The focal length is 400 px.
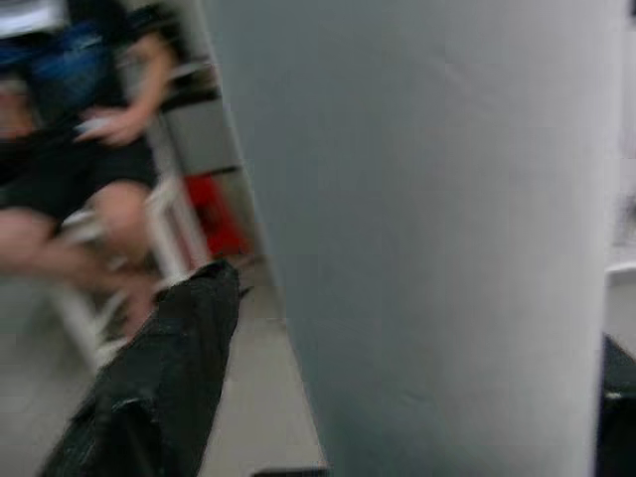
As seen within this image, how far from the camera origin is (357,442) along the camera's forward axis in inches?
2.42

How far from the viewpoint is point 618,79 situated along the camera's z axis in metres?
0.046

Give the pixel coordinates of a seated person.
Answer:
[89,150]

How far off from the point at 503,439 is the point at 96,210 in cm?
101.1

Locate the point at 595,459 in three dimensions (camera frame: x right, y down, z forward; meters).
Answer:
(0.043, 0.035, 0.062)

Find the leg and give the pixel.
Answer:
(428, 229)

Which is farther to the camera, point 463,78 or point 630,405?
point 630,405

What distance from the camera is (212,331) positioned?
0.081 m

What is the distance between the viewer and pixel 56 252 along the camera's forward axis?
921mm

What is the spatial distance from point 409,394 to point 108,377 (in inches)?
1.87

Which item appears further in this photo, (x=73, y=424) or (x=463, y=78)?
(x=73, y=424)

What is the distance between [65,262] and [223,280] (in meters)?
1.015

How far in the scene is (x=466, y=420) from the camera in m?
0.054

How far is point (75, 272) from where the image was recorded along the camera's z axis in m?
0.947

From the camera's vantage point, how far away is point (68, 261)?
934 millimetres

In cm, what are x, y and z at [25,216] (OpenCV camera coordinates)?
(-65.3, -4.2, 88.1)

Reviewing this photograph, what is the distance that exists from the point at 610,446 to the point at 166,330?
7.5 cm

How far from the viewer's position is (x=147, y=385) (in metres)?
0.061

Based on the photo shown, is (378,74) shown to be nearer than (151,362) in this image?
Yes
